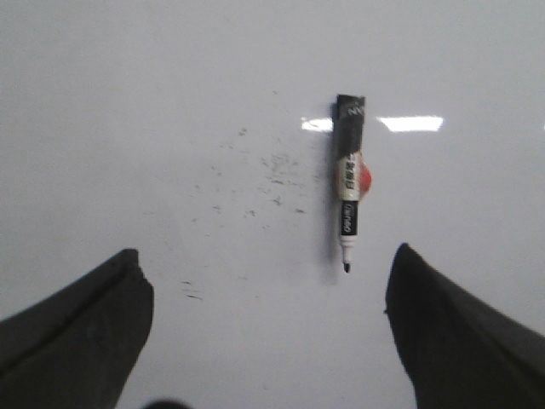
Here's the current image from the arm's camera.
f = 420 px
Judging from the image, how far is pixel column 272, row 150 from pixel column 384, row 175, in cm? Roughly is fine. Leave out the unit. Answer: 9
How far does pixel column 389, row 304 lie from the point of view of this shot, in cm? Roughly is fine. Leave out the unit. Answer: 11
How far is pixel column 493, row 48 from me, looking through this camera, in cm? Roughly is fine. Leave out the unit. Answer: 34
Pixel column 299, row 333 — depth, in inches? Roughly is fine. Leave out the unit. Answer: 14
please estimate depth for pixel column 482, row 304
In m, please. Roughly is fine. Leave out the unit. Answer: 0.08
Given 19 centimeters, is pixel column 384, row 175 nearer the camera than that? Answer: no
